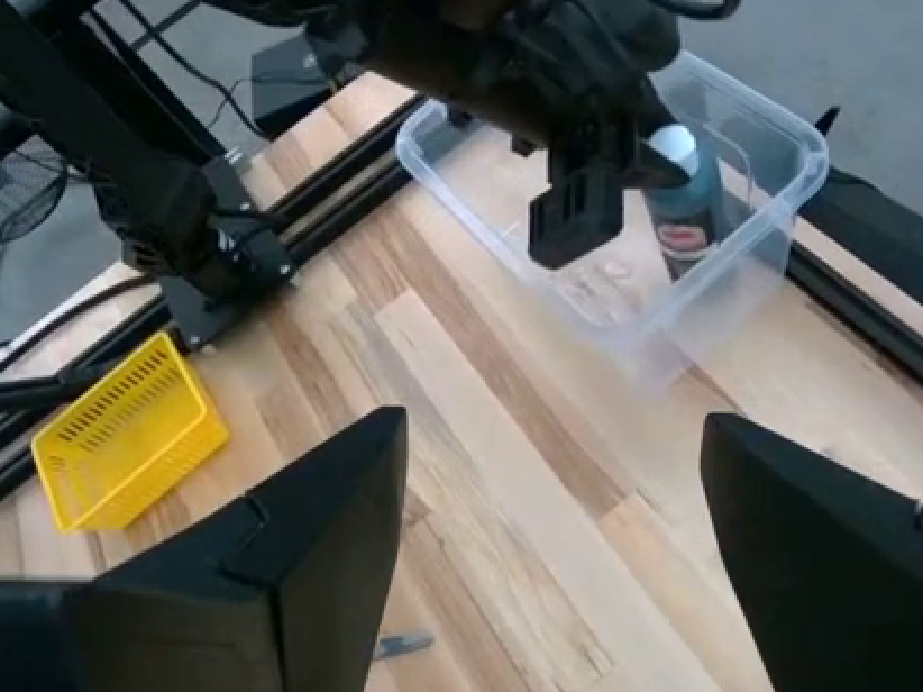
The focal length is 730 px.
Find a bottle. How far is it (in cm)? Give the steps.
Position in the image: (683, 207)
Edge pixels: (647, 210), (722, 187)
Size in the image = √((722 − 647)² + (210 − 187)²) = 78 px
True size ≈ 4.8 cm
Distance from the camera = focal length × true size / size in the image = 730 × 4.8 / 78 = 44.9 cm
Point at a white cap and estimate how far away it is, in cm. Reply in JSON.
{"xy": [674, 142], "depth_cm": 43.0}
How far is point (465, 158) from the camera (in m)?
0.715
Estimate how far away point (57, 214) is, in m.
2.324
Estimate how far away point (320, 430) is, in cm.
61.9
